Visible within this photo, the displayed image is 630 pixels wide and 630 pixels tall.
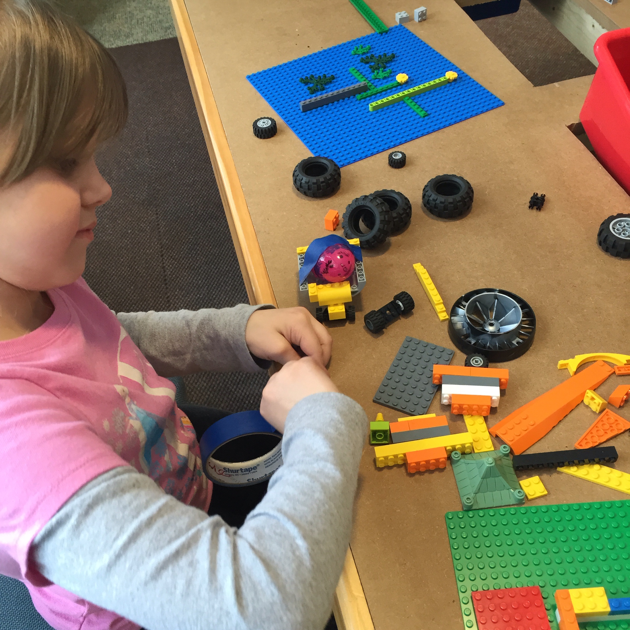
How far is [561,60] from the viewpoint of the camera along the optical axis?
223cm

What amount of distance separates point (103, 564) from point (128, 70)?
254 cm

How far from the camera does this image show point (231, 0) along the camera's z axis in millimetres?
1277

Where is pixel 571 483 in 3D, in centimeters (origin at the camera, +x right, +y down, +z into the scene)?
(26, 17, 56)

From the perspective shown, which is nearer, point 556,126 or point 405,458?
point 405,458

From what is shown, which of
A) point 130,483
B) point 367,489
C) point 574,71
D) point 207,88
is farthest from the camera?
point 574,71

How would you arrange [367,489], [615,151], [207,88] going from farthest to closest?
[207,88] → [615,151] → [367,489]

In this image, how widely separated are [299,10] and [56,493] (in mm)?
1142

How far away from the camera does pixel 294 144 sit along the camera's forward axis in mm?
961

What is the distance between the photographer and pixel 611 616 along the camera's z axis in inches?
18.8

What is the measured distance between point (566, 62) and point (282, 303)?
206cm

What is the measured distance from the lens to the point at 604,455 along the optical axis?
0.57m

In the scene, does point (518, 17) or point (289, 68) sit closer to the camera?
point (289, 68)

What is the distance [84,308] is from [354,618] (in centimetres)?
47

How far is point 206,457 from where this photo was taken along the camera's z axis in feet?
2.41

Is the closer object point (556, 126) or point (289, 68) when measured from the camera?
point (556, 126)

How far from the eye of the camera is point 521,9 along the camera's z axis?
2.45m

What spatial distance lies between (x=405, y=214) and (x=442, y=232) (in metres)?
0.06

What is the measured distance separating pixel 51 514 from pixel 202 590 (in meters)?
0.13

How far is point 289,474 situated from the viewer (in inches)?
19.7

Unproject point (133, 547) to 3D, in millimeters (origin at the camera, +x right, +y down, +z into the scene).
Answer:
(-139, 179, 423)

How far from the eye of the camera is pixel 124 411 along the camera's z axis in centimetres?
63

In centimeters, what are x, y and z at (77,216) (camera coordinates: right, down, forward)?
(-22, -9, 51)
